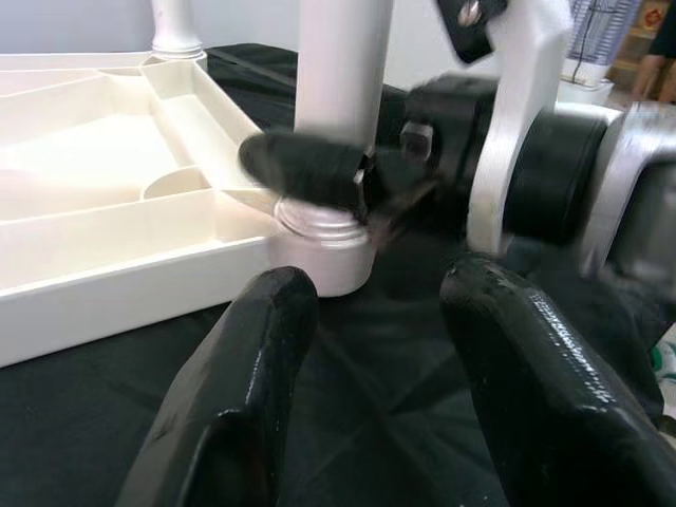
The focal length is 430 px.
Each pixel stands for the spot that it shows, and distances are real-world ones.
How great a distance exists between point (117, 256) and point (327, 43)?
0.426 feet

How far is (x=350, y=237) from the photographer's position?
188mm

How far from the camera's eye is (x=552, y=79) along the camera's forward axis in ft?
0.431

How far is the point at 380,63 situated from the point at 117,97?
0.260m

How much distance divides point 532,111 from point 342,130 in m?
0.072

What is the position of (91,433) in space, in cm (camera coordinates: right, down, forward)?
(-8.3, 5.9, 14.1)

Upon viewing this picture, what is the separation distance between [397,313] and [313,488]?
0.289 ft

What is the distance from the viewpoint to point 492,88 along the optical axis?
0.138 metres

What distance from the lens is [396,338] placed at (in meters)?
0.188

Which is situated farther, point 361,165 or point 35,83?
point 35,83

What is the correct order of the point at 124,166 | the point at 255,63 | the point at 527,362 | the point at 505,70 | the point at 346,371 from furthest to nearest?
the point at 255,63
the point at 124,166
the point at 346,371
the point at 505,70
the point at 527,362

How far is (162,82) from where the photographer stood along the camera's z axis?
35.8cm

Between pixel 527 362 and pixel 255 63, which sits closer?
pixel 527 362

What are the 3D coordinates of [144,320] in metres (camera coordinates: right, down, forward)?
(-0.084, 0.028, 0.181)

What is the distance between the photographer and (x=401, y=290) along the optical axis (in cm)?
21.5

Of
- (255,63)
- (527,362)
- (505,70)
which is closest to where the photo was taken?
(527,362)

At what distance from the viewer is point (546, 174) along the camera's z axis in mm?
127

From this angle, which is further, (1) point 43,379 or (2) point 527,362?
(1) point 43,379

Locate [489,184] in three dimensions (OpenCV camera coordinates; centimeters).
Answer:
(4.3, -2.1, 13.0)

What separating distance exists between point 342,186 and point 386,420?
0.085 meters

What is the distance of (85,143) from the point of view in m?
0.291

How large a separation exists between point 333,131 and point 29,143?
0.235 metres

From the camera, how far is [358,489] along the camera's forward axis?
136 millimetres
